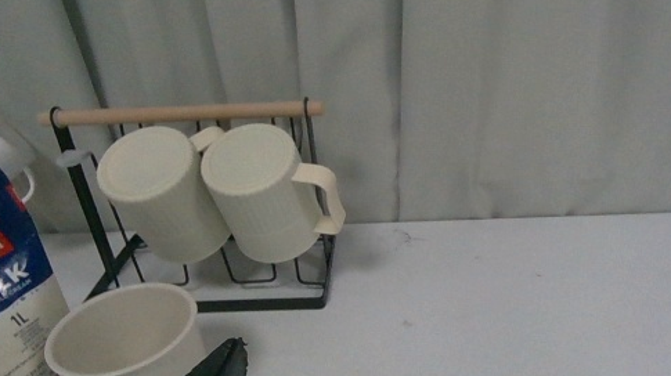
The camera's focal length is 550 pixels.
Q1. In this wrist-cam shot, is the cup located at 259,183 on the left or the right side of the fingers?
A1. Left

Q2. How far forward is the cup located at 259,183, measured from the fingertips along where the gripper points?
A2. 29.3 cm

